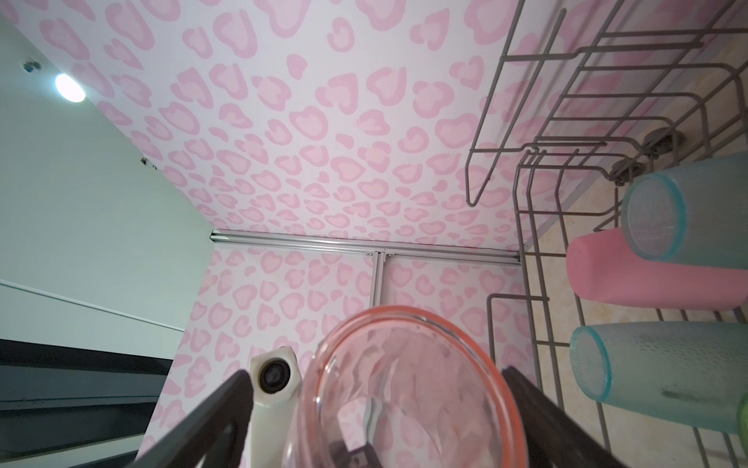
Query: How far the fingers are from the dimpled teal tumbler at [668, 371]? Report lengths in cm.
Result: 25.3
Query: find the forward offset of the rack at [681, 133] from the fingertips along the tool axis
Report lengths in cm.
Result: 24.9
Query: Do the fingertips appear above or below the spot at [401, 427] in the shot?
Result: above
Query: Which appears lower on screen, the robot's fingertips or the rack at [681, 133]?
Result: the robot's fingertips
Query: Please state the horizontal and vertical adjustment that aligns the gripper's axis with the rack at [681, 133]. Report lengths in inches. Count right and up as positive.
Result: [14.0, 2.0]
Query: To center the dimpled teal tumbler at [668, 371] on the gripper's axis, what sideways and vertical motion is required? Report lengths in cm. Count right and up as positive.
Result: [22.7, -8.7]
